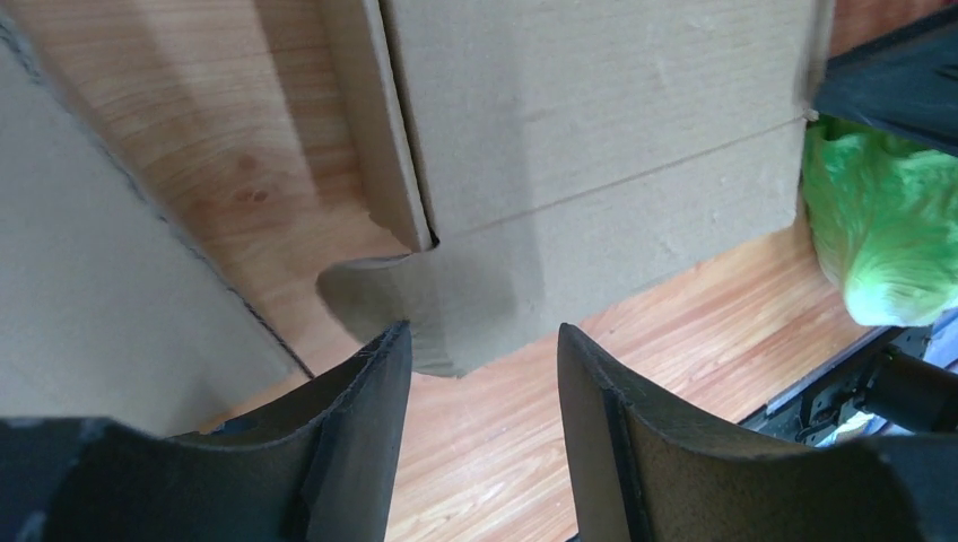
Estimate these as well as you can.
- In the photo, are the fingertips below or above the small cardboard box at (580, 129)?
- Below
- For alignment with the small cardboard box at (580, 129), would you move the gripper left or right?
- Right
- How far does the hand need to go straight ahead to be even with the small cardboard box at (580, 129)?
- Roughly 4.9 cm
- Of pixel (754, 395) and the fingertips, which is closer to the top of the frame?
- The fingertips
